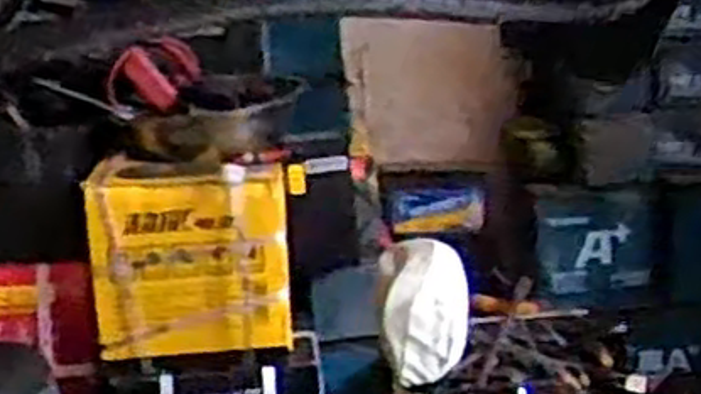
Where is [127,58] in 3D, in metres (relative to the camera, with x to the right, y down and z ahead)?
(-0.242, -0.151, 1.283)

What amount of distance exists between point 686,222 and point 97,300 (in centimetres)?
84.8

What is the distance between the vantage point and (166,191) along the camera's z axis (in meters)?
1.167

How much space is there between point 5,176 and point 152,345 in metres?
0.236

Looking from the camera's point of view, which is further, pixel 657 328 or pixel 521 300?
pixel 657 328

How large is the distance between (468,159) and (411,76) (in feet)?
0.573

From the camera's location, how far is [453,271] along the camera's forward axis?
959 mm

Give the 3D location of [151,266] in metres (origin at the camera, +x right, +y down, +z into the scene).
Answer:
(-0.198, 0.069, 1.171)

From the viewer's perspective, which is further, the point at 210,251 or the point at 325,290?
the point at 325,290

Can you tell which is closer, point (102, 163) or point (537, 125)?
point (102, 163)

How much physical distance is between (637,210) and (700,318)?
17.4 centimetres

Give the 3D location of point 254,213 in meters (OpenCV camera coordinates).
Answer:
(-0.097, 0.017, 1.175)

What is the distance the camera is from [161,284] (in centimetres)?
117.6

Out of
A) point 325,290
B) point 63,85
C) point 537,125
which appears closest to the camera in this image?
point 63,85

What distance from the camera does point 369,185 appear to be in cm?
154.6

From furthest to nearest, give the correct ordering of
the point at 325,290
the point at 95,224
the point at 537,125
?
the point at 537,125 > the point at 325,290 > the point at 95,224

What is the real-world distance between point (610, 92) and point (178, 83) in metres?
0.599

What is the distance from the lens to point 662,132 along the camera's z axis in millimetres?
1614

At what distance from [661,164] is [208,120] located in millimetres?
687

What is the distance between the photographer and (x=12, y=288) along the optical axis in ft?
3.990

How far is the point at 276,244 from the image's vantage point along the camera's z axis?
1.185 meters

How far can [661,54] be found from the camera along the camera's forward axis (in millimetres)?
1601

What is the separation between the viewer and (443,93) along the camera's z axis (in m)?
1.728
